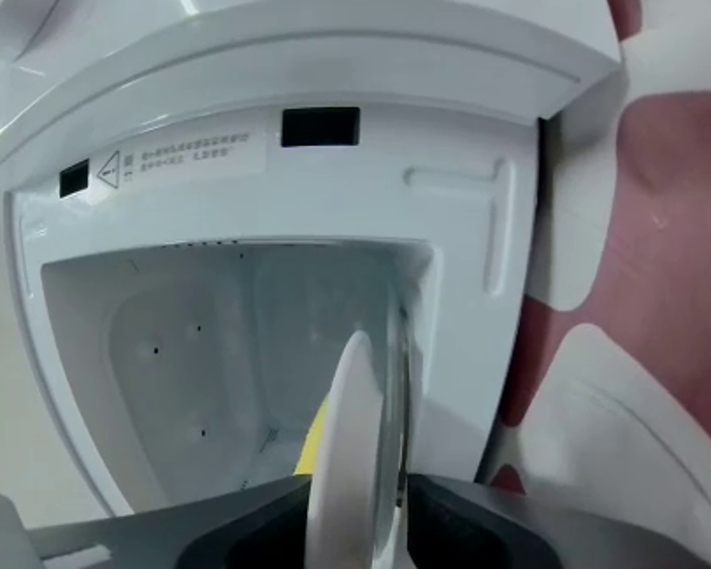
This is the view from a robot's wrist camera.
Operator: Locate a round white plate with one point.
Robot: x=344, y=485
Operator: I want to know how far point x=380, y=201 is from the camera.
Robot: approximately 7.7 centimeters
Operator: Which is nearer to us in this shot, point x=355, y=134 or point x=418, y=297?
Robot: point x=355, y=134
